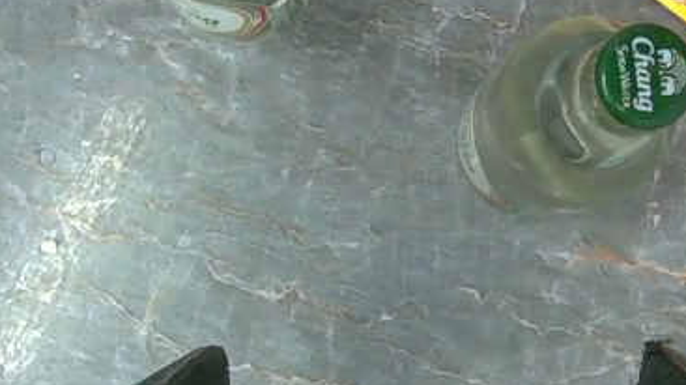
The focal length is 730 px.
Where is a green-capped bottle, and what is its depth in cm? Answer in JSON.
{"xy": [567, 129], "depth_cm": 20.7}
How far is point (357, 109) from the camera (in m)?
0.343
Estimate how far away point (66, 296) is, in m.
0.335
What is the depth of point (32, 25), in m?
0.327
